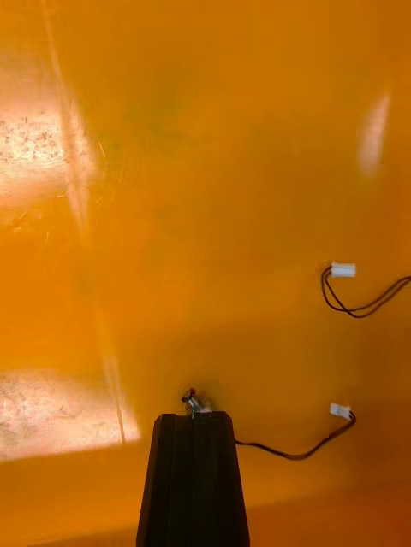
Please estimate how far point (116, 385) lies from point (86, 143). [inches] 3.8 in.
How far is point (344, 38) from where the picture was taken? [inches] 4.4 in.
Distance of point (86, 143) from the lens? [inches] 4.4 in.
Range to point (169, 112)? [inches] 4.4 in.
